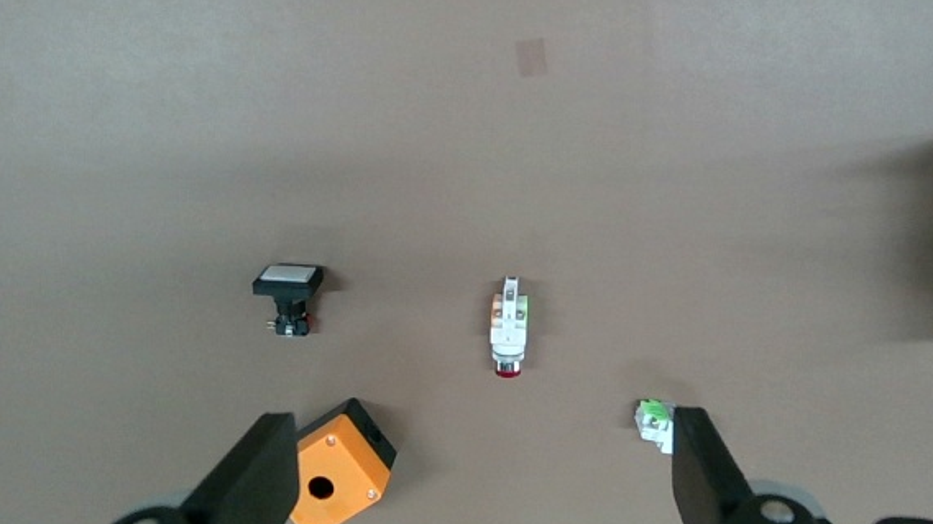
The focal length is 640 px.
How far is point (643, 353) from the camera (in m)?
0.572
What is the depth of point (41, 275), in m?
0.565
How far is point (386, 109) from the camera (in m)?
0.539
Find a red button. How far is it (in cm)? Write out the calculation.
Pixel: (510, 329)
Endpoints: (509, 278), (509, 376)
Apparent size = 376 - 278 = 98 px
True size ≈ 8.4 cm
Depth = focal length × true size / apparent size = 640 × 8.4 / 98 = 54.9 cm
